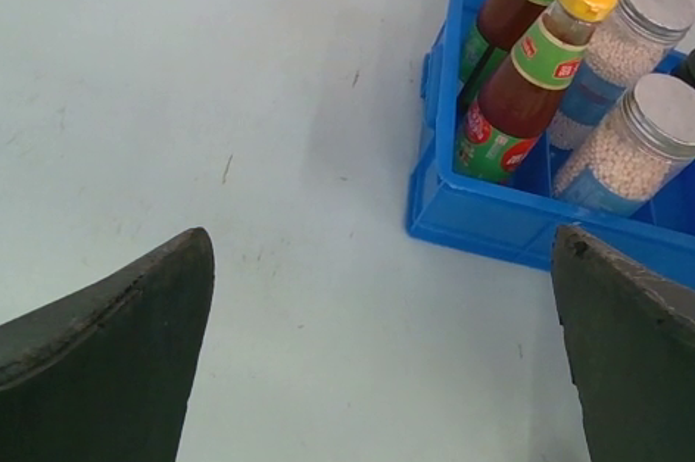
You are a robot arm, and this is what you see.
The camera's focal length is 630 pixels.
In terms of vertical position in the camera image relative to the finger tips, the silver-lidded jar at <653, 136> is further up.
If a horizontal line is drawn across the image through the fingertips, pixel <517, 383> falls below it.
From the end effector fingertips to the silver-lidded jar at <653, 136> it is 0.272 m.
